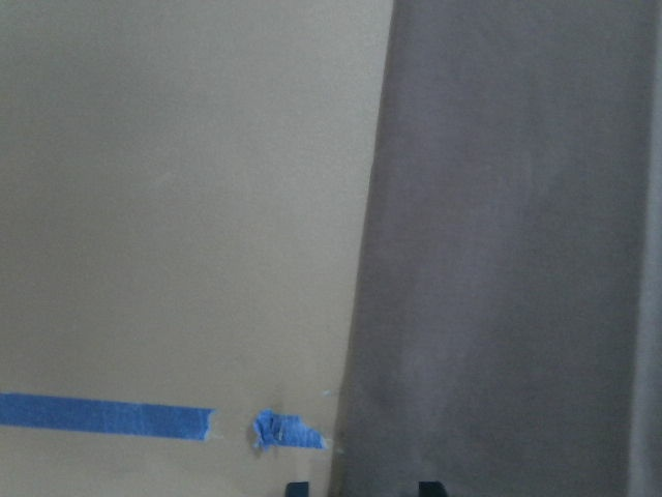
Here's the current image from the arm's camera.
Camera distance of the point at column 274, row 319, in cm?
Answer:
roughly 16 cm
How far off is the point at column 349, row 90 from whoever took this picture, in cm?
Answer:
roughly 17 cm
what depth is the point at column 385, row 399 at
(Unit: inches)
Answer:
roughly 7 in
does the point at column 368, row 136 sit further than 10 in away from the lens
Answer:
no
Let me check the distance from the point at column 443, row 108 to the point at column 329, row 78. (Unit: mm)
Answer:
roughly 43 mm
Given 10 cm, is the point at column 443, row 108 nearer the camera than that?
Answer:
no
